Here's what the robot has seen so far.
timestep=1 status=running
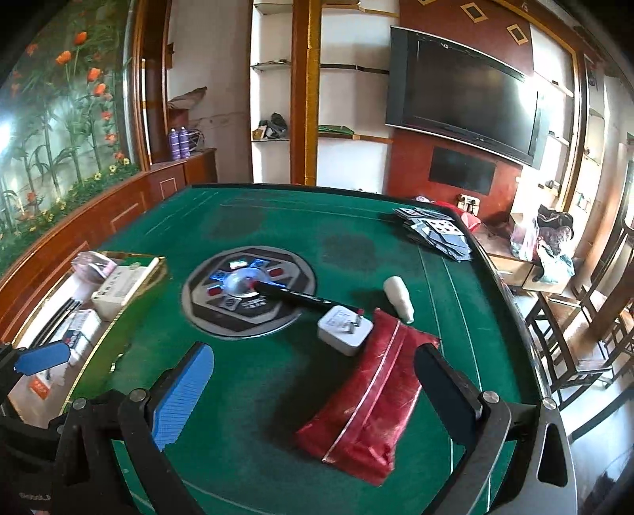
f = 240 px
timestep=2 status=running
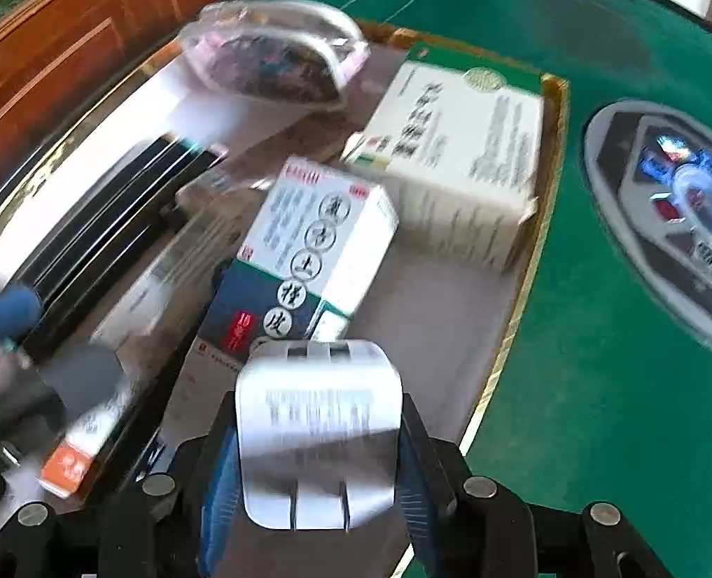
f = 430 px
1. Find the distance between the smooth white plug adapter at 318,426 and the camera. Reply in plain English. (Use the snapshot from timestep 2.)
Estimated at 10.0cm.
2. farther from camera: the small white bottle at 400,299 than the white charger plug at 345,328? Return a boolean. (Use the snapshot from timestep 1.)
True
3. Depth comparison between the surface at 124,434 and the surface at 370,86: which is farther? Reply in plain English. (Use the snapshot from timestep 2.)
The surface at 370,86 is further.
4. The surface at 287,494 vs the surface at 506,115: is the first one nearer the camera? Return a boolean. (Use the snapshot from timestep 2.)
True
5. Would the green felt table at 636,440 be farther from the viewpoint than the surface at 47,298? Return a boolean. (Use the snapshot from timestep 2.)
False
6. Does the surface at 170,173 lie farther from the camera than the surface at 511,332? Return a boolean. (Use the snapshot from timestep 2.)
True
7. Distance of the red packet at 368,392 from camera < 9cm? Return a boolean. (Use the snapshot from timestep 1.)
False
